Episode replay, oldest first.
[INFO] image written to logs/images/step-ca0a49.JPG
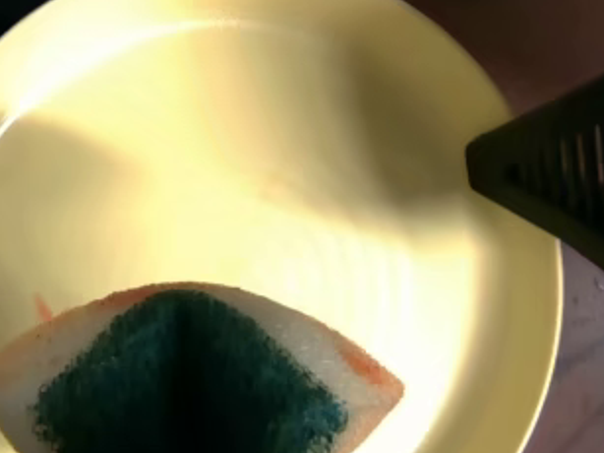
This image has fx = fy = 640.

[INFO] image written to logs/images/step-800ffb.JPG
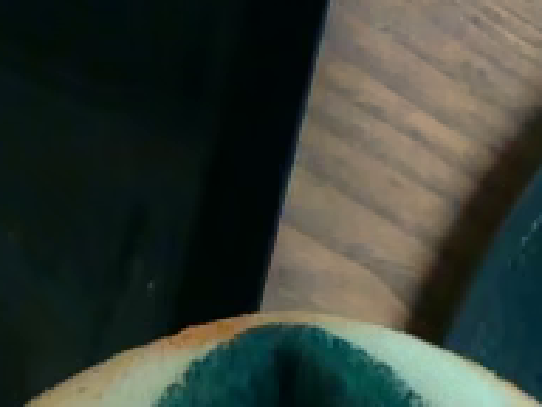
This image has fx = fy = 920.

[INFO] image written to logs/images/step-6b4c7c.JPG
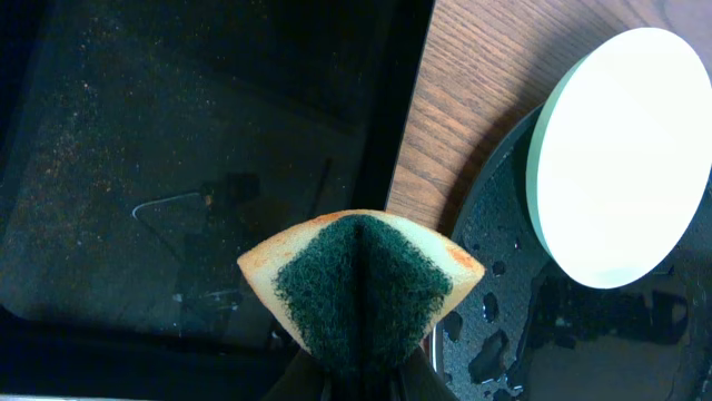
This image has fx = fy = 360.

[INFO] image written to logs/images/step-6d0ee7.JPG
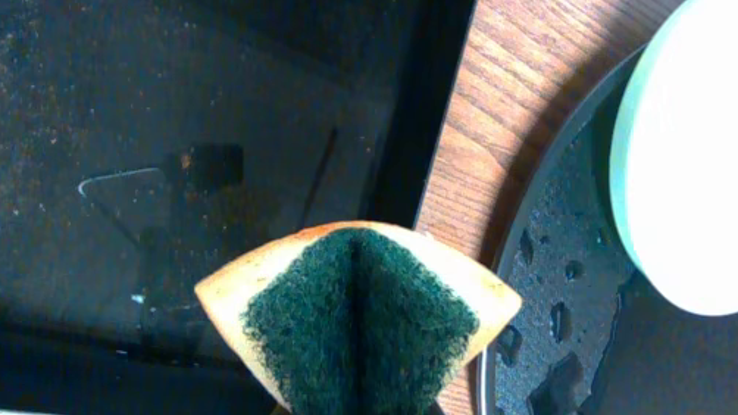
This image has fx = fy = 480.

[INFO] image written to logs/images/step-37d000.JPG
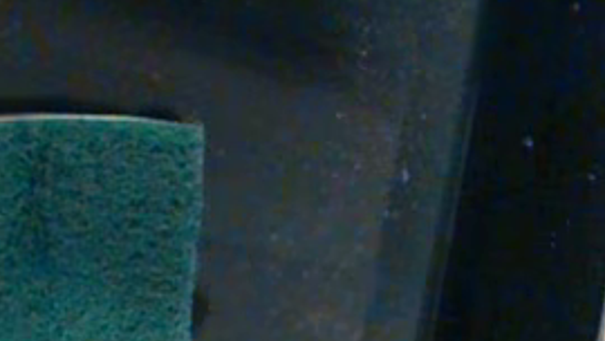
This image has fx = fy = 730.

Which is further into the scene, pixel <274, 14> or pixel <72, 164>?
pixel <274, 14>

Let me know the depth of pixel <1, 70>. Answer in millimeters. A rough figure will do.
133

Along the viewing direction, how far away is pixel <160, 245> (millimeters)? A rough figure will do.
122

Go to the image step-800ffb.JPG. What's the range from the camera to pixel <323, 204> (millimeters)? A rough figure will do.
248

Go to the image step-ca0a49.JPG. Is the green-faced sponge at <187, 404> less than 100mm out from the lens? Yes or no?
Yes

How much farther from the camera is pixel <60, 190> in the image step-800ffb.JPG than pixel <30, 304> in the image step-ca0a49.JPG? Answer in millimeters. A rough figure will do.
52

